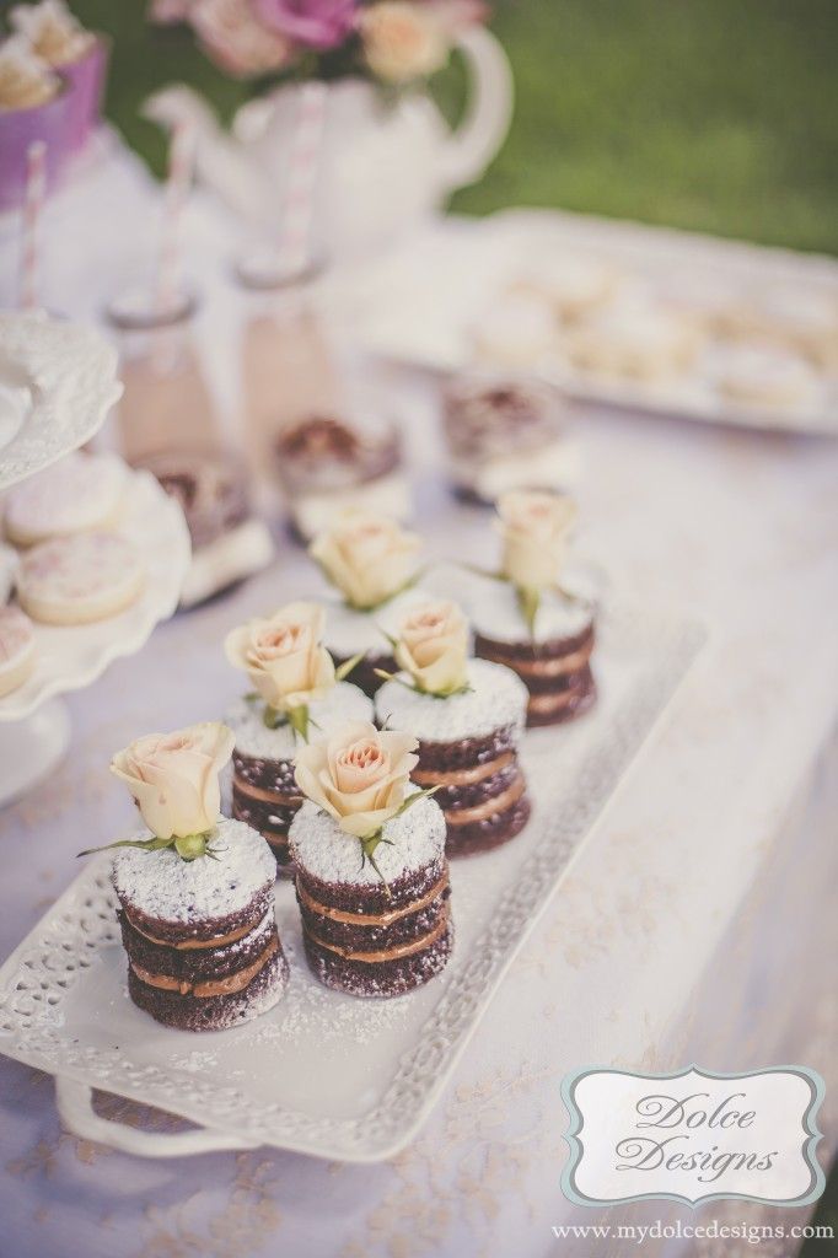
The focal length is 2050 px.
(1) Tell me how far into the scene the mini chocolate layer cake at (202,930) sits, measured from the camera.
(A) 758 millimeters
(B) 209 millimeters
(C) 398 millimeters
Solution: (A) 758 millimeters
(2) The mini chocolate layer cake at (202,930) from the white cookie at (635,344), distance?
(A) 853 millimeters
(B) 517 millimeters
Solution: (B) 517 millimeters
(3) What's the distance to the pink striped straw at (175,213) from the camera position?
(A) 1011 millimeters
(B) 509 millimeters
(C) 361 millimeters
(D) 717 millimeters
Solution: (A) 1011 millimeters
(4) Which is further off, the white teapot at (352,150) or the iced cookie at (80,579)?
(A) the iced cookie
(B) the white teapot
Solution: (B) the white teapot
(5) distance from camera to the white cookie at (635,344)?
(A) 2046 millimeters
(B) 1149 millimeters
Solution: (B) 1149 millimeters
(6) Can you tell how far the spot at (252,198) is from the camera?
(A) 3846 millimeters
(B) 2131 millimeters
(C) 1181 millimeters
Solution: (C) 1181 millimeters
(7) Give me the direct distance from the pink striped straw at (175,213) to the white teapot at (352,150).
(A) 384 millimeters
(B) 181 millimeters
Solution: (B) 181 millimeters
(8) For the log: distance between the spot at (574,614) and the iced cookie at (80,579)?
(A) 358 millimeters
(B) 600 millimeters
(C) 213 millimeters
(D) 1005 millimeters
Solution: (C) 213 millimeters
